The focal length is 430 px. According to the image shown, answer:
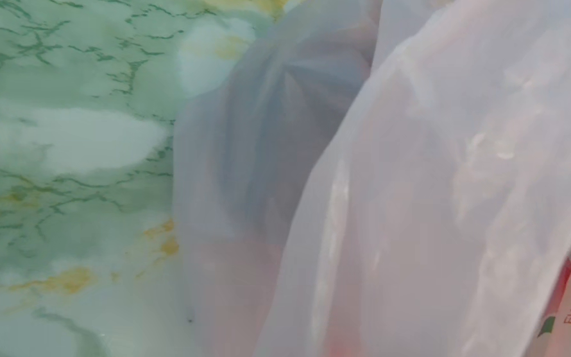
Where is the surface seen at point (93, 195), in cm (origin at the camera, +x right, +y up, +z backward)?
(-6.3, -0.5, -17.5)

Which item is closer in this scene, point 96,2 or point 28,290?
point 28,290

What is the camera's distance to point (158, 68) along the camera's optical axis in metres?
0.193

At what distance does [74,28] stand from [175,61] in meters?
0.035

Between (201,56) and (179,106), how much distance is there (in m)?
0.024

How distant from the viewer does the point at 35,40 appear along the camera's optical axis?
0.181 meters

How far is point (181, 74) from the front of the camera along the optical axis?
196mm

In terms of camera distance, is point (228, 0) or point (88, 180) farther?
point (228, 0)

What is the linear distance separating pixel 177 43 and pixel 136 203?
65 mm

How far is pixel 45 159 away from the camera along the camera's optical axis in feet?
0.567

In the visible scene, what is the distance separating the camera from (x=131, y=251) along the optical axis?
0.175m

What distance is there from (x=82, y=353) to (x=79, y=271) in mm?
24

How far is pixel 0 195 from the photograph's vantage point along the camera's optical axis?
0.167 m

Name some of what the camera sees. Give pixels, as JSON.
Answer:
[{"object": "pink plastic bag", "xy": [463, 165]}]

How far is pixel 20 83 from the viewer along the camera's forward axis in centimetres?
17.6

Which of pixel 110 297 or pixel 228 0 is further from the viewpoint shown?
pixel 228 0

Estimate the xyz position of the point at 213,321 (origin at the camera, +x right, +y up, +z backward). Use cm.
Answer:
(-2.3, -4.8, -17.5)

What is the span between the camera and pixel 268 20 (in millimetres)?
217
